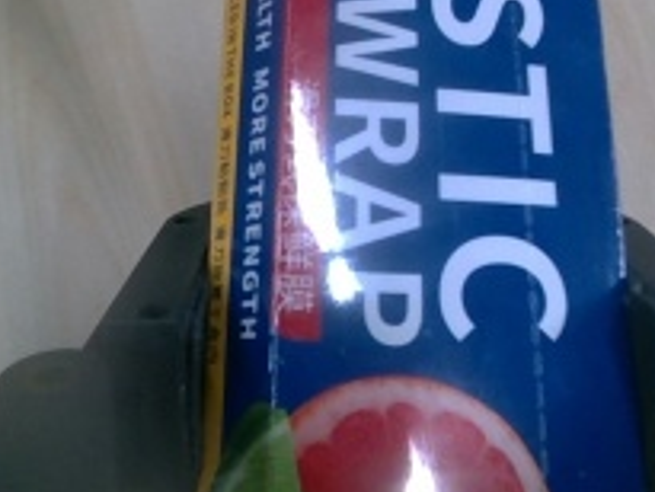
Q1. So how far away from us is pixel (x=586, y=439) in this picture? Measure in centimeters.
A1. 6.5 cm from the camera.

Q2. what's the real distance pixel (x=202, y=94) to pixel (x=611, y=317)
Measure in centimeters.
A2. Best guess: 18.2 cm.

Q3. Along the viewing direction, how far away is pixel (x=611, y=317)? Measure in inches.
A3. Looks like 2.7 in.

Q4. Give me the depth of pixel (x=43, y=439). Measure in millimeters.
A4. Roughly 57 mm from the viewpoint.

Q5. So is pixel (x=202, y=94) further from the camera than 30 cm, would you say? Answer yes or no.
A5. no

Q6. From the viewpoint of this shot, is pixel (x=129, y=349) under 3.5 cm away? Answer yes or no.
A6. no

